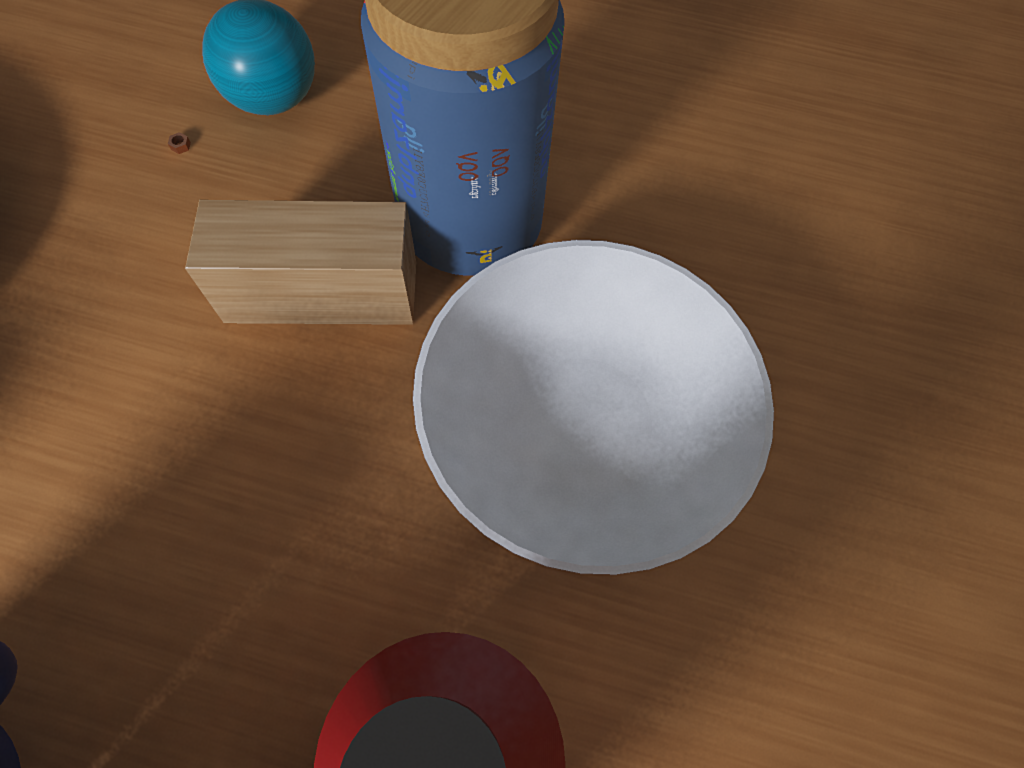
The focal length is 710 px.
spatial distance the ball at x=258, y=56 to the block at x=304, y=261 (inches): 5.0
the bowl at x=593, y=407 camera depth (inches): 13.2
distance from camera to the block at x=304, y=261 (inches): 12.1
